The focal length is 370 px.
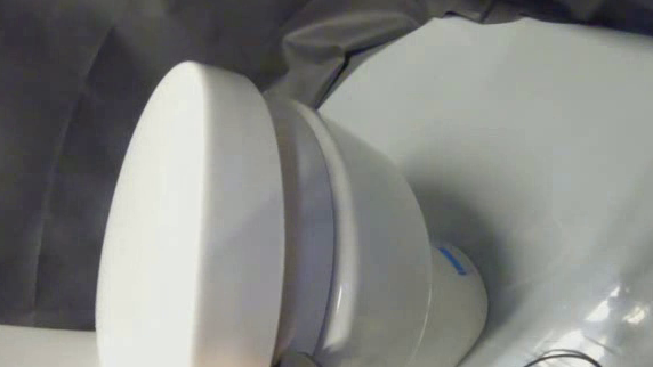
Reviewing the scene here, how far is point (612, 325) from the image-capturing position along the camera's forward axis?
0.956 ft

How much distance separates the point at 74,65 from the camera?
2.190 ft

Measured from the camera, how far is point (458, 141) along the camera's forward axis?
0.550 m

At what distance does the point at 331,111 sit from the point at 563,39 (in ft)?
1.700

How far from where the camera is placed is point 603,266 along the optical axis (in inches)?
13.01

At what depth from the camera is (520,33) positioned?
52.1cm

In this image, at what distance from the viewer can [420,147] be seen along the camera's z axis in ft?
1.957

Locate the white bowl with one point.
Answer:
(383, 266)

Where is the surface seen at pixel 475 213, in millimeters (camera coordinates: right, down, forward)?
(210, 42, 488)

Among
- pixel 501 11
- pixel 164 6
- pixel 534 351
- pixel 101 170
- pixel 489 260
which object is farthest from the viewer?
pixel 101 170

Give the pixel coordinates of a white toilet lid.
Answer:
(190, 271)

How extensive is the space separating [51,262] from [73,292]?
14.8 cm

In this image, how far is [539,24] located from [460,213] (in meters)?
0.417

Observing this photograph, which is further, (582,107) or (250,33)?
(250,33)

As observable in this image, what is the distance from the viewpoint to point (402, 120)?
2.120ft

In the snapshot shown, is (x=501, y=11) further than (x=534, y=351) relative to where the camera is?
Yes

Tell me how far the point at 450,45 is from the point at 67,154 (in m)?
0.897

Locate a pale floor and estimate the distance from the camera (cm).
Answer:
(594, 169), 38.2 cm

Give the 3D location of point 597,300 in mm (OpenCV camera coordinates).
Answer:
(320, 136, 319)

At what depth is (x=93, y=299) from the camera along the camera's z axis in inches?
36.86
